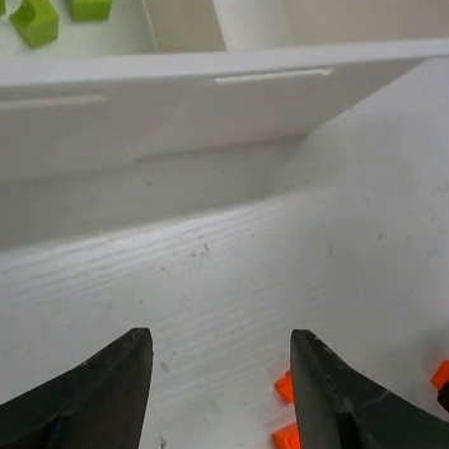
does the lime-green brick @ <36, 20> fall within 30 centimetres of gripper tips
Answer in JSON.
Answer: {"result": true}
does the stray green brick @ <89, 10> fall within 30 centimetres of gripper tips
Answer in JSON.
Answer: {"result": true}
